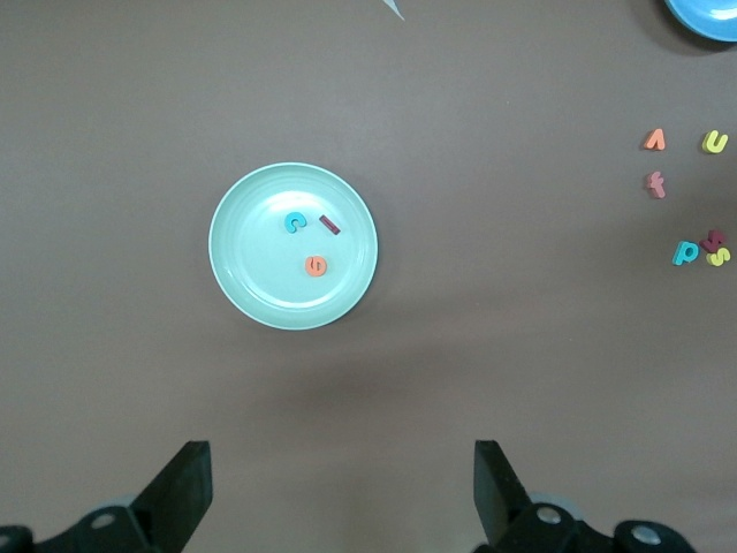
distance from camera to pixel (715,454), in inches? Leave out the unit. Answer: 24.2
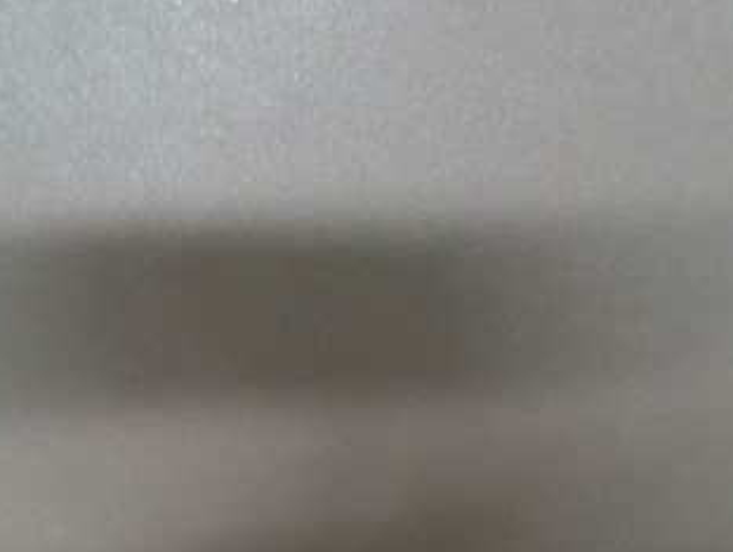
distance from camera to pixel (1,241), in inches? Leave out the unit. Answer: 5.5
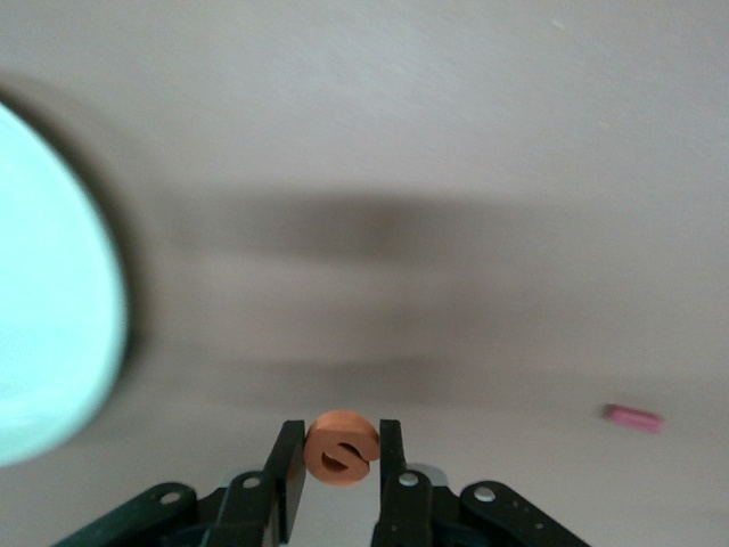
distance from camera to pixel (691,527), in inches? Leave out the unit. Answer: 10.3
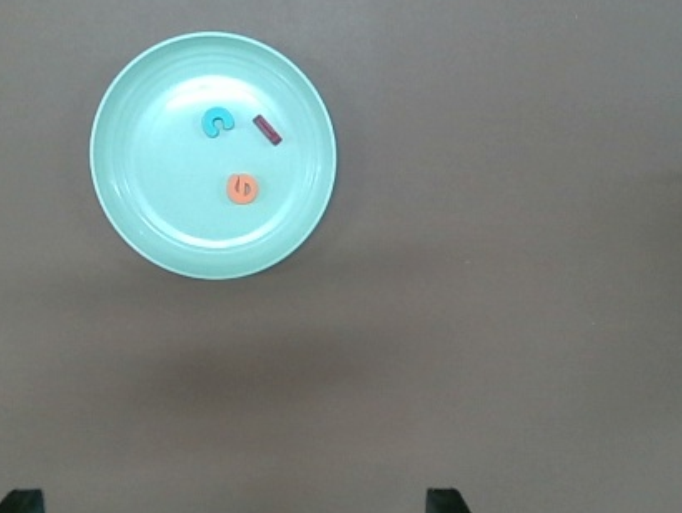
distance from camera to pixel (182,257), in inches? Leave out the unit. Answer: 20.9
